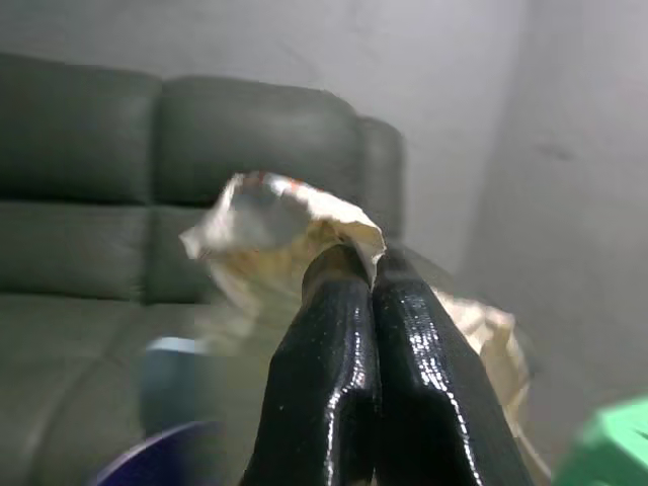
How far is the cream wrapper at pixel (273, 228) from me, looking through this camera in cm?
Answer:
10.9
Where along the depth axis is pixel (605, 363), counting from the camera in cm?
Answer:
88.9
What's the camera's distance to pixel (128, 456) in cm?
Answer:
41.6
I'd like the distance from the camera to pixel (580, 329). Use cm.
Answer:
94.6
